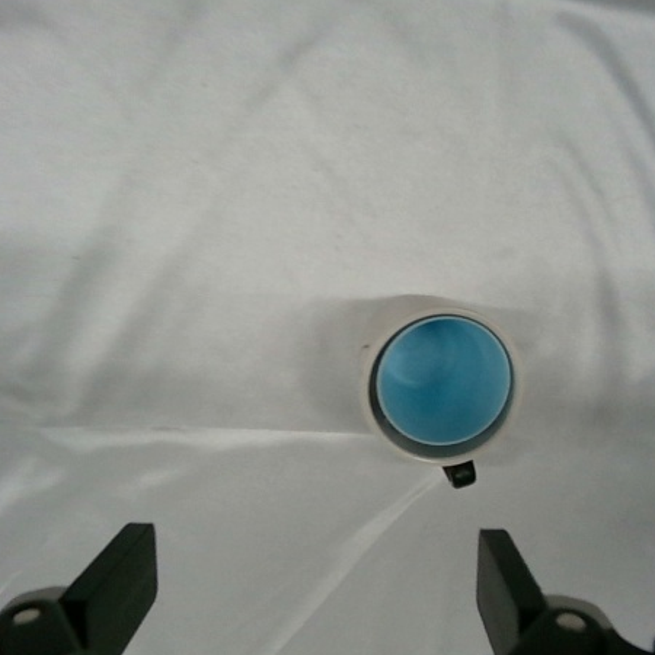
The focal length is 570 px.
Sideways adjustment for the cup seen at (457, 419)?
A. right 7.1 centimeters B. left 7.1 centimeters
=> A
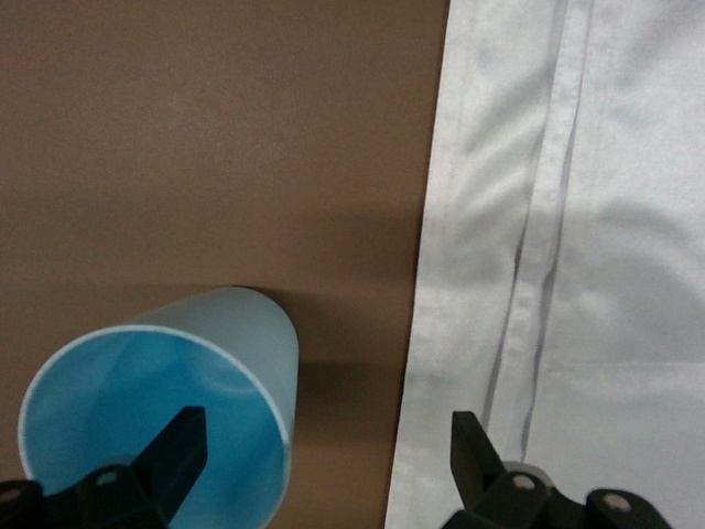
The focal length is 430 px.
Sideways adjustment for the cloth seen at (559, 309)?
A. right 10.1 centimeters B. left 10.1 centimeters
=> A
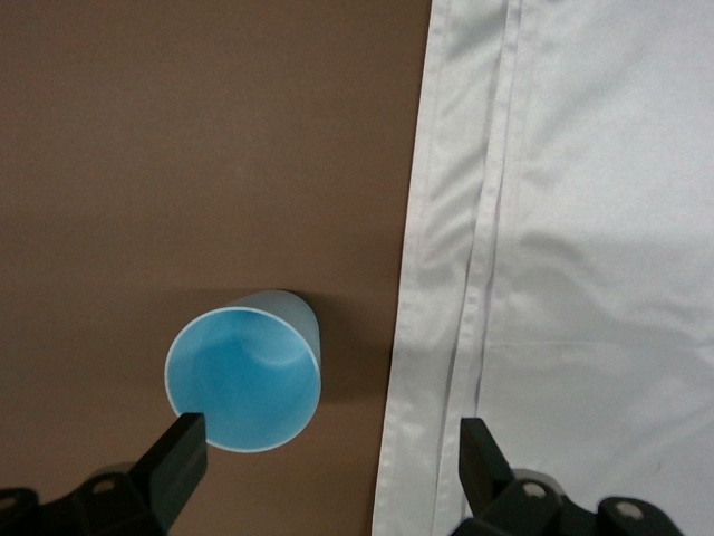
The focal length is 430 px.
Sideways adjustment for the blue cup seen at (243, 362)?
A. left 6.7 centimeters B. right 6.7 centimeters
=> A
